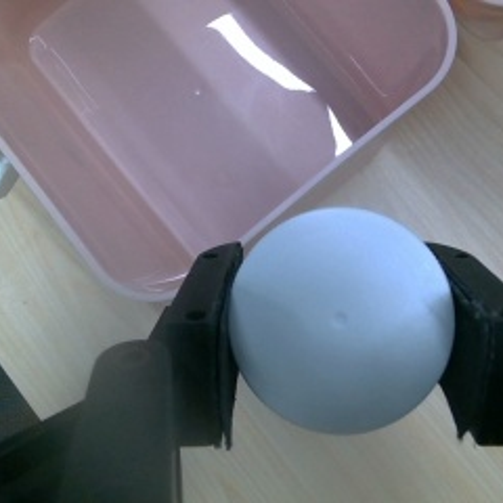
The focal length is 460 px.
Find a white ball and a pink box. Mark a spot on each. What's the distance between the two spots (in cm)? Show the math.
White ball: pixel (342, 313), depth: about 8.1 cm
Pink box: pixel (172, 112), depth: about 28.9 cm
Difference in the image plane: about 13.0 cm
Depth difference = 28.9 - 8.1 = 20.8 cm
Distance = sqrt(difference in the image plane^2 + depth difference^2) = sqrt(13.0^2 + 20.8^2) = 24.5 cm
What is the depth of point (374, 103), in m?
0.28
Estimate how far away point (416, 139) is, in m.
0.29
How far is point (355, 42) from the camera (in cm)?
28.3
